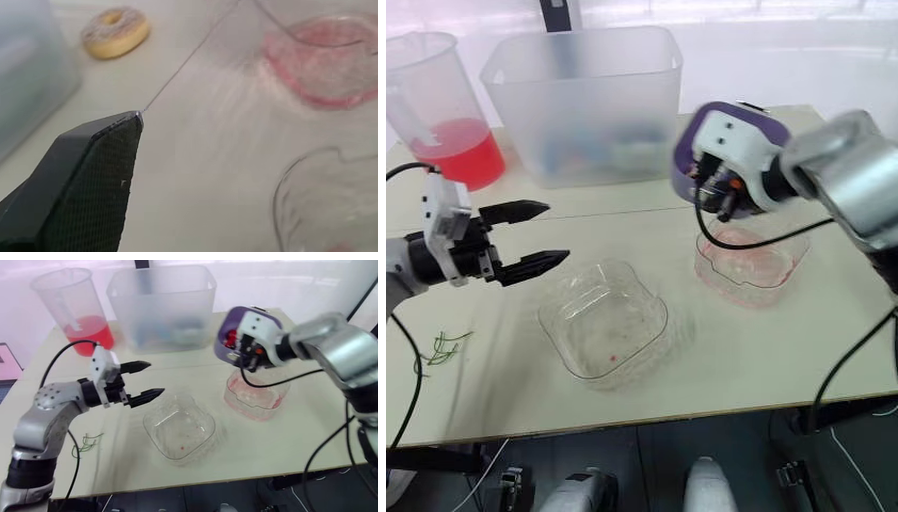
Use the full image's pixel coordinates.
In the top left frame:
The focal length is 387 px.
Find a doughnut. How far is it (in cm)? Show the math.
Pixel: (115, 32)
Edges: (84, 49), (144, 16)
Span in the image = sqrt((144 - 84)^2 + (49 - 16)^2) = 68 px
True span ≈ 8.5 cm
Distance = focal length * true span / span in the image = 387 * 8.5 / 68 = 48.4 cm
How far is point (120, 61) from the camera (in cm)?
46.3
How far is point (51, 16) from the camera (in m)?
0.389
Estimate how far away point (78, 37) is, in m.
0.518
